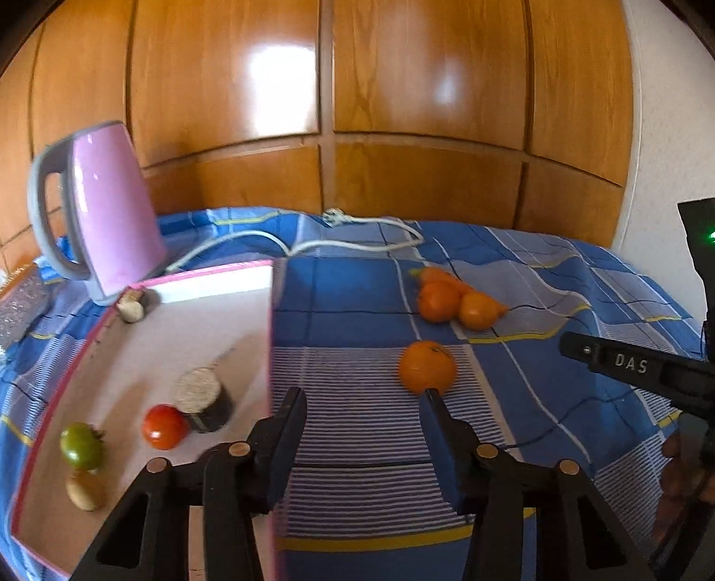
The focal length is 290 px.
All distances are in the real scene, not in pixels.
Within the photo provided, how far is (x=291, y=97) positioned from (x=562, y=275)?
49.9 centimetres

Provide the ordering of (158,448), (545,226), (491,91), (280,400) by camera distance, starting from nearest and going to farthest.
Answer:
(158,448), (280,400), (491,91), (545,226)

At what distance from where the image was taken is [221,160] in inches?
16.90

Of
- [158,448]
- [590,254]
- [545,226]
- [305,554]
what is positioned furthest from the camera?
[545,226]

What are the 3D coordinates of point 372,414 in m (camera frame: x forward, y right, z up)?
(0.170, 0.009, -0.078)

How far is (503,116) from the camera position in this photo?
41.8 cm

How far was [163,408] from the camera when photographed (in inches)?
5.13

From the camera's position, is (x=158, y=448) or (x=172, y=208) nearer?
(x=158, y=448)

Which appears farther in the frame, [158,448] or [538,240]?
[538,240]

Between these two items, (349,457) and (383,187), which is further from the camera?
(383,187)

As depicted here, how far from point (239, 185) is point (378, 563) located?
20.89 inches

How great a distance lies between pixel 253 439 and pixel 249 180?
0.476 m

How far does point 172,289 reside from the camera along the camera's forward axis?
0.272 m

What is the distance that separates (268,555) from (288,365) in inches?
5.42

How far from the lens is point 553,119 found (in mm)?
410

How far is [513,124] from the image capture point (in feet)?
1.396

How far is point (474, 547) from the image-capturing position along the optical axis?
3.9 cm

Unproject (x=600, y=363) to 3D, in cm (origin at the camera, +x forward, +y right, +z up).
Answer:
(10.2, 12.1, -3.3)

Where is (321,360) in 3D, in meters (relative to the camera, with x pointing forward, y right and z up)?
(0.213, -0.027, -0.053)

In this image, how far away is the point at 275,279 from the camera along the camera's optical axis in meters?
0.295

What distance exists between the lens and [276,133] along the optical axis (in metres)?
0.420

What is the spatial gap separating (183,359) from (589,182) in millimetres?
806

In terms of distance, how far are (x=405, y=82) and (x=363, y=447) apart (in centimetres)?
50.9
